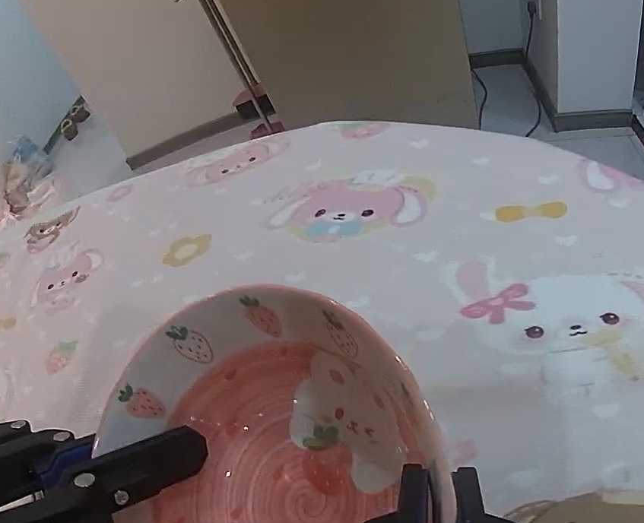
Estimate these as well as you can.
Question: How far away does the spot at pixel x=304, y=179 sit from the point where this was shot?
A) 28.4 cm B) 15.9 cm C) 50.7 cm
Answer: A

Question: Okay, the spot at pixel x=301, y=439 versus the spot at pixel x=572, y=84: which one's closer to the camera?
A) the spot at pixel x=301, y=439 B) the spot at pixel x=572, y=84
Answer: A

Question: Report the depth value at the spot at pixel x=176, y=81.
A) 88.6 cm B) 26.2 cm C) 48.2 cm D) 163.1 cm
Answer: D

Question: Which is nearer to us in this shot, the spot at pixel x=623, y=109 or the spot at pixel x=68, y=323?
A) the spot at pixel x=68, y=323 B) the spot at pixel x=623, y=109
Answer: A

Question: Quick check: how far is the spot at pixel x=572, y=84 from the spot at pixel x=623, y=109?
A) 14.0 cm B) 20.2 cm
Answer: B

Question: Estimate depth: the spot at pixel x=138, y=311.
A) 111.8 cm B) 27.1 cm C) 55.1 cm
Answer: B

